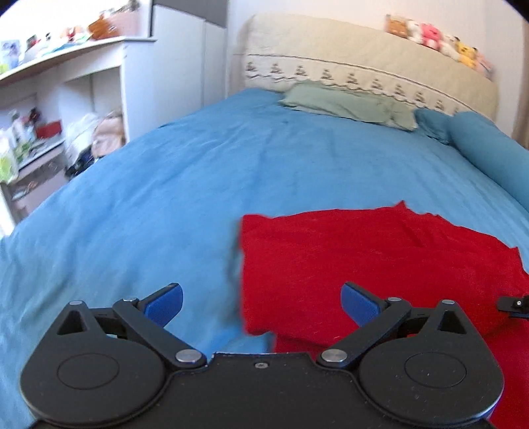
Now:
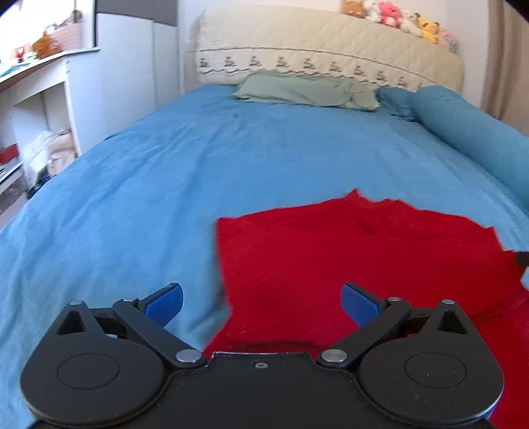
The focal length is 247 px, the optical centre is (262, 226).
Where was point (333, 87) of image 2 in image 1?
[376, 104]
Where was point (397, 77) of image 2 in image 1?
[435, 99]
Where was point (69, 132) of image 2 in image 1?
[119, 116]
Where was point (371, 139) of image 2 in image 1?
[411, 158]
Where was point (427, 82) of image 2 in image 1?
[463, 107]
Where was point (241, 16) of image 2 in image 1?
[289, 25]
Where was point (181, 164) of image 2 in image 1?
[240, 160]
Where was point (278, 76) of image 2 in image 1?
[323, 88]
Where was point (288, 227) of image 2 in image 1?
[347, 227]
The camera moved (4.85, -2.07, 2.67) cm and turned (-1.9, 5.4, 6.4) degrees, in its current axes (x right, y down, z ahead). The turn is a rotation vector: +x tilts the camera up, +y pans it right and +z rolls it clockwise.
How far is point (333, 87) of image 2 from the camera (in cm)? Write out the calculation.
Same point in image 1: (376, 104)
Lens distortion: too large to triangulate
Depth by eye ~ 95.1 cm
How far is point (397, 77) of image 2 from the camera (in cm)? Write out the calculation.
Same point in image 1: (435, 99)
Lens distortion: too large to triangulate
Depth by eye ~ 117.0 cm
